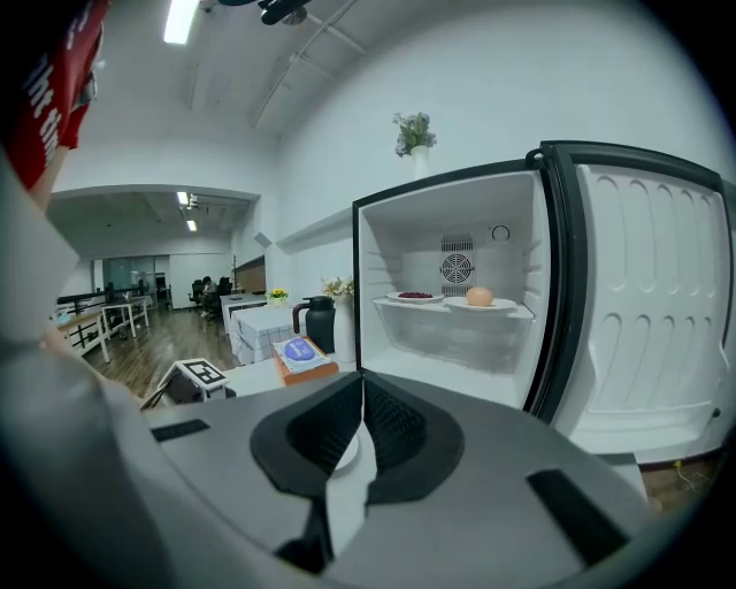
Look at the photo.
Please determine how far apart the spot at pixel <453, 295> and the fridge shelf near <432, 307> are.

170 millimeters

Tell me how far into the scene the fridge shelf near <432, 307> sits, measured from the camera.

352 millimeters

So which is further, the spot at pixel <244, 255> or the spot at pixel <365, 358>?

the spot at pixel <244, 255>

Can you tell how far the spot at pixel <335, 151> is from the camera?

1130 millimeters

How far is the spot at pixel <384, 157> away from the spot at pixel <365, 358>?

1036 millimeters

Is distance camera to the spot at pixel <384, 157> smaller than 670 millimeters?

no

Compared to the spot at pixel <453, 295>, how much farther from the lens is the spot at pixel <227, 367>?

1144 millimeters

